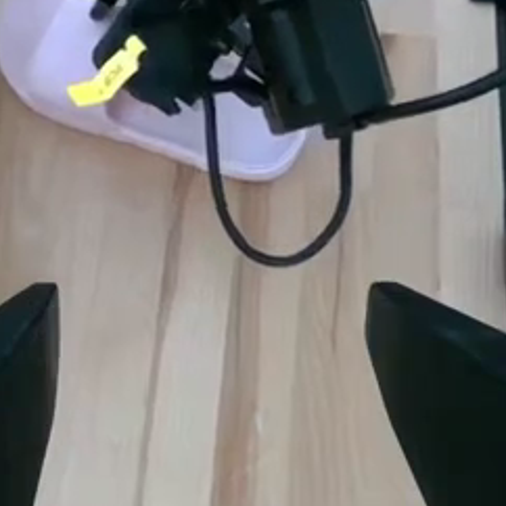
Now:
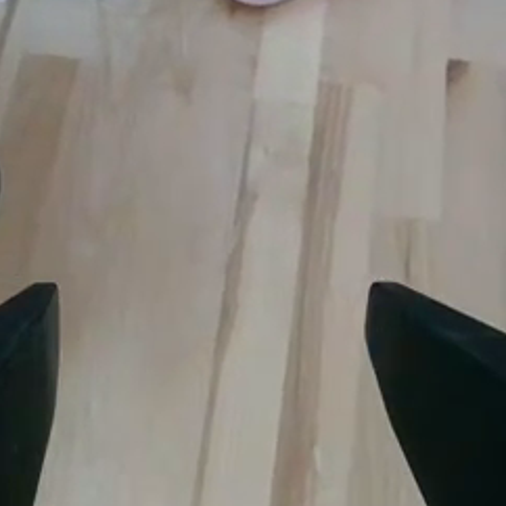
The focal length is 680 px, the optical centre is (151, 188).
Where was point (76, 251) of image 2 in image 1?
[17, 233]
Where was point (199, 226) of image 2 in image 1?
[139, 204]
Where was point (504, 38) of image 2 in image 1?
[430, 11]
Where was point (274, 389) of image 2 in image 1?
[216, 359]
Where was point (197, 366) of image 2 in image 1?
[140, 340]
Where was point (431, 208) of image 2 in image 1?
[363, 177]
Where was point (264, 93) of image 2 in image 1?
hidden
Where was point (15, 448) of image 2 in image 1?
on the gripper
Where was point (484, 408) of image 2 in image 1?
on the gripper
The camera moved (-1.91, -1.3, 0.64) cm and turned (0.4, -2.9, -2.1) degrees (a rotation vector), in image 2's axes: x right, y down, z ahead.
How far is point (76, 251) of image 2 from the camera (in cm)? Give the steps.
Match in image 1: (17, 233)
Lens distortion: small
Without the rotation = (17, 233) rotated by (-0.4, 2.9, 2.1) degrees = (51, 233)
Disparity in x = 51 - 76 = -25 px
Pixels from centre = 51 - 151 = -100 px
Depth = (focal length * move right - pixels from centre * move ahead) / disparity = (680 * (-1.91) - (-100) * 0.64) / (-25) = (-1298.8 - (-64)) / (-25) = -1234.8 / (-25) = 49.4 cm
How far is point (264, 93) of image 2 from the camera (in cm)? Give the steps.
Match in image 1: hidden, so can't triangulate
Estimated depth ~ 52.2 cm
